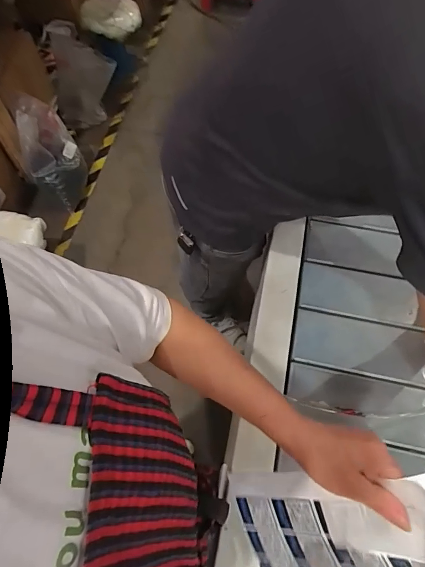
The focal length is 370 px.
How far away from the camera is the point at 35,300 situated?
9.45 inches

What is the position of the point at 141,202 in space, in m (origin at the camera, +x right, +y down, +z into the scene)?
(-0.384, -0.441, 2.033)

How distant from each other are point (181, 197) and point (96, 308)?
367mm

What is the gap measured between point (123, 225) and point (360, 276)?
1.629 metres

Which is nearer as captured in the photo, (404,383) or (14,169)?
(404,383)

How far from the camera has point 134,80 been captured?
2.036m

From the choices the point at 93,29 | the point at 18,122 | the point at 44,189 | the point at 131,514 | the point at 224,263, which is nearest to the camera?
the point at 131,514

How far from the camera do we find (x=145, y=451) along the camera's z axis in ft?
0.858

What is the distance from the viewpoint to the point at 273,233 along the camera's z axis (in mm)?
739

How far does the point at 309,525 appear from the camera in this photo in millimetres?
383

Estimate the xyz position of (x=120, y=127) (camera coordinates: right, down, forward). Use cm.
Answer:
(-45.5, -77.7, 185.7)

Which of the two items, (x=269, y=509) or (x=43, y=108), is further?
(x=43, y=108)

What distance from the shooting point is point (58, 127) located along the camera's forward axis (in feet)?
5.178

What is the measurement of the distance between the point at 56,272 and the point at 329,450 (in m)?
0.273

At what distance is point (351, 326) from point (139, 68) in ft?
6.951

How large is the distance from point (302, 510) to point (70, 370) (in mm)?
294

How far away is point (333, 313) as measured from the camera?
0.680m

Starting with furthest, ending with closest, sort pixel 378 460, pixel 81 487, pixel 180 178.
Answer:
pixel 180 178, pixel 378 460, pixel 81 487

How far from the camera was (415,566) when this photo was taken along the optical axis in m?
0.334

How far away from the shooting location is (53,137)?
1.569m

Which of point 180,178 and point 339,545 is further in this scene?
point 180,178

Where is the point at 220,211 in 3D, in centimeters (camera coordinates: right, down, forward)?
(1.2, -11.2, 57.8)

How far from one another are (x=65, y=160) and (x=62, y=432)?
1.628m
